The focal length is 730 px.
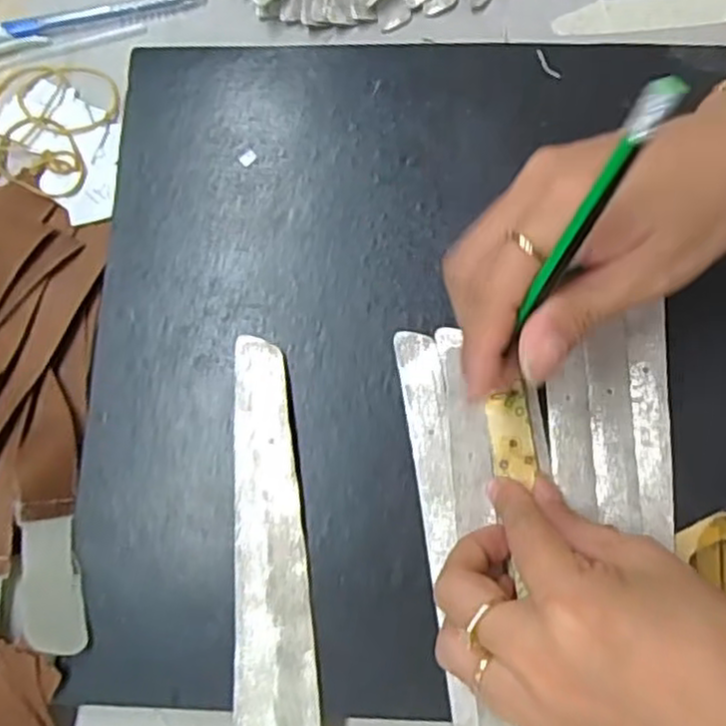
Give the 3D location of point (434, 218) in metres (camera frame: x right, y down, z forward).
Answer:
(0.033, -0.067, 0.334)

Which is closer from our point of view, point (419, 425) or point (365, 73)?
point (419, 425)

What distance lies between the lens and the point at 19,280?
1.165 ft

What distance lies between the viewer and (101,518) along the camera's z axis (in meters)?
0.329

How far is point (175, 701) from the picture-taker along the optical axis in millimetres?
317

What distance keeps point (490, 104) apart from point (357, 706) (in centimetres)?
27.4

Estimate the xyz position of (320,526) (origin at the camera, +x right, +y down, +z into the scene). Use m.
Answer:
(-0.017, 0.069, 0.316)

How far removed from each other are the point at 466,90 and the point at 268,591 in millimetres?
244

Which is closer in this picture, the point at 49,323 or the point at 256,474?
the point at 256,474

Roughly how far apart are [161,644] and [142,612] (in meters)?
0.016

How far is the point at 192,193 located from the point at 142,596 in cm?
18.1

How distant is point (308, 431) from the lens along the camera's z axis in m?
0.325

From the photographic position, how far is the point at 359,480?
0.319 meters

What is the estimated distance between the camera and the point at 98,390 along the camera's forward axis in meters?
0.339

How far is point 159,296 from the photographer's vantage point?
0.341m

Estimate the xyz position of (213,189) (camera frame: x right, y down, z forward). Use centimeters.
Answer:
(-6.9, -8.1, 34.7)

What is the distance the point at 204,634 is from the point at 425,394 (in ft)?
0.454

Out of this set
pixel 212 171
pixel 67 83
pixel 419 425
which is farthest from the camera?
pixel 67 83

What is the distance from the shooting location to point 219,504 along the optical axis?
0.327 meters

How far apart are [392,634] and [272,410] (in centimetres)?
10.8

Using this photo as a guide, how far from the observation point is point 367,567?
312mm

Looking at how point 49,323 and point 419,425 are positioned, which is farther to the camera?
point 49,323

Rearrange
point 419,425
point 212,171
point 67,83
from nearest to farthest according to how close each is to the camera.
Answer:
point 419,425, point 212,171, point 67,83
